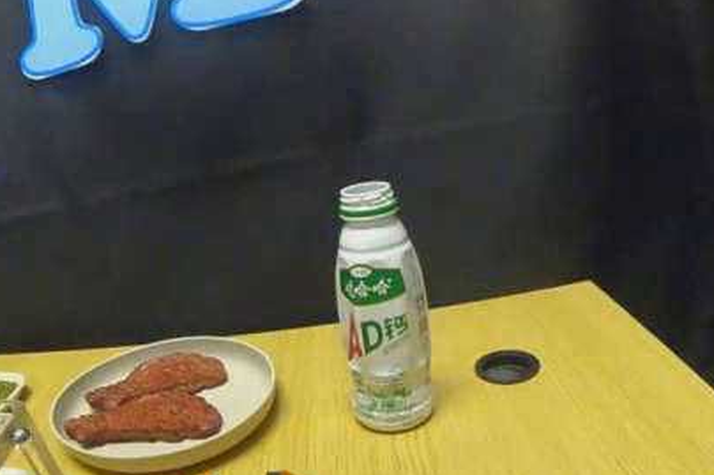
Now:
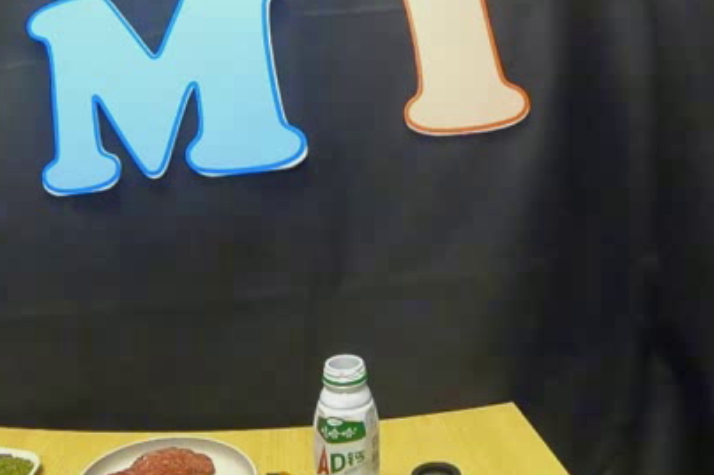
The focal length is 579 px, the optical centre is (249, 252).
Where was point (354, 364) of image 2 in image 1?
[378, 189]
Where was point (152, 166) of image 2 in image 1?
[136, 30]
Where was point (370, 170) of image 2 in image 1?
[380, 10]
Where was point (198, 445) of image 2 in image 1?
[207, 347]
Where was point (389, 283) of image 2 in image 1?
[423, 140]
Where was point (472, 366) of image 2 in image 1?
[534, 227]
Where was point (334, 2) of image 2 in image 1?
out of view
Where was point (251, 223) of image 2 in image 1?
[250, 80]
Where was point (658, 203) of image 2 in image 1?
out of view
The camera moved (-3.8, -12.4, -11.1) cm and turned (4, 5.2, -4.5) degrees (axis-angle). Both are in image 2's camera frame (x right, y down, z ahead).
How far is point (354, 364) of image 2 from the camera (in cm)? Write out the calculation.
In image 1: (378, 189)
Lens distortion: too large to triangulate
Depth ≈ 48.6 cm
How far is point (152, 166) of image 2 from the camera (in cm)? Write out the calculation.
In image 1: (136, 30)
Lens distortion: too large to triangulate
Depth ≈ 70.4 cm
